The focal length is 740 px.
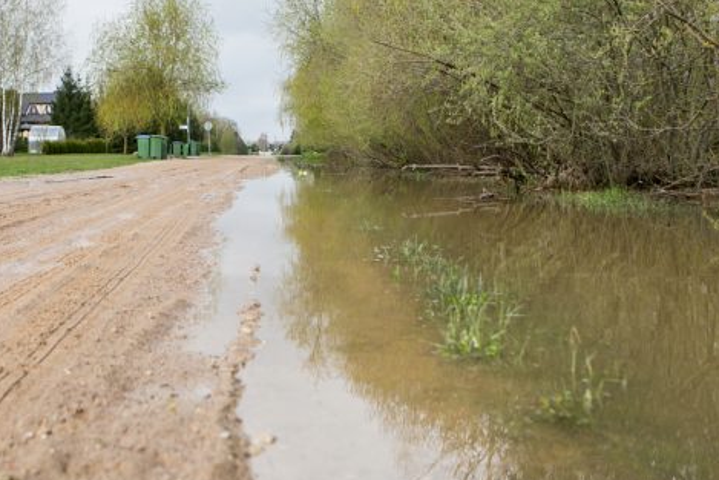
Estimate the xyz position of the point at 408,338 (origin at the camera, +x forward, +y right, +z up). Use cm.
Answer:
(505, 31, -63)

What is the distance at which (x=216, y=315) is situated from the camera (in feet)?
17.9

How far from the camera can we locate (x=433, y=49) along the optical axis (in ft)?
45.1

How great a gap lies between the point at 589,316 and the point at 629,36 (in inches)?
186

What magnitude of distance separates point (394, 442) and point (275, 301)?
2774 mm

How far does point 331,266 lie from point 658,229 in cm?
519

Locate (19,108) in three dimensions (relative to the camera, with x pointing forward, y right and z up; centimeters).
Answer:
(4289, -2069, 798)

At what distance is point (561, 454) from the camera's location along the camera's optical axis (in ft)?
11.0

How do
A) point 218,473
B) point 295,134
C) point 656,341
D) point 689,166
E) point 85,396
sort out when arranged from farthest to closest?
point 295,134 → point 689,166 → point 656,341 → point 85,396 → point 218,473

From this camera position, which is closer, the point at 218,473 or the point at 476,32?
the point at 218,473

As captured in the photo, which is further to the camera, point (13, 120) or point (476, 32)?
point (13, 120)

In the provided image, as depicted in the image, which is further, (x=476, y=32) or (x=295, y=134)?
(x=295, y=134)

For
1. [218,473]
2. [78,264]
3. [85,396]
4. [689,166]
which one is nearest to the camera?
[218,473]

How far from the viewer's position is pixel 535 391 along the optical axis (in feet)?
13.4

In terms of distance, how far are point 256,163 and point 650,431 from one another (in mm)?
39475

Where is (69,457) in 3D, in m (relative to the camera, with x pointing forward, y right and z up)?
(2.82, -1.10, -0.81)

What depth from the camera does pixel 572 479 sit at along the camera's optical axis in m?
3.16

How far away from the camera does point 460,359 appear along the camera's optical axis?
15.0ft

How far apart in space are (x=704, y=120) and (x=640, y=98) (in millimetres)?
1061

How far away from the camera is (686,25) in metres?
9.52

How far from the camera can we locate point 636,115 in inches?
473

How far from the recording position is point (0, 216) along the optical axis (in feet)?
33.5

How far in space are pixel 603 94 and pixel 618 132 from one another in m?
0.78
